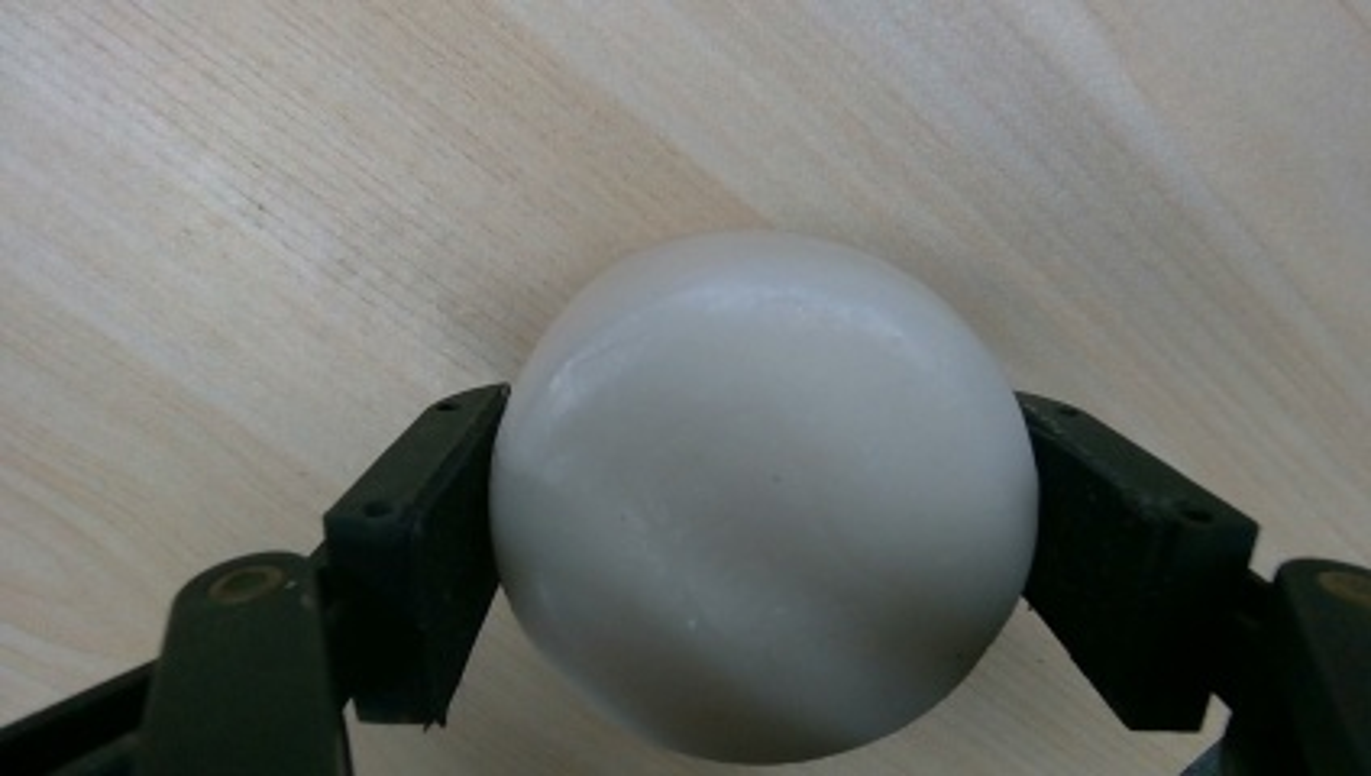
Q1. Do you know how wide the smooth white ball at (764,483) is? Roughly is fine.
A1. 62 mm

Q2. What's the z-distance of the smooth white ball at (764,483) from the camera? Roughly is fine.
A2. 74 mm

